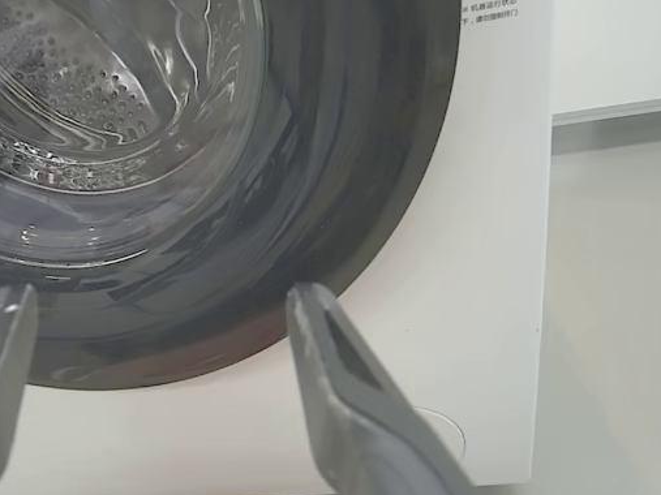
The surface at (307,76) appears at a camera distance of 40 cm.
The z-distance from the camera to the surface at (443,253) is 48 cm.
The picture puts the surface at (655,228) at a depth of 97 cm.
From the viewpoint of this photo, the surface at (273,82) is 40 cm away.
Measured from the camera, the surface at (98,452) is 55 cm away.
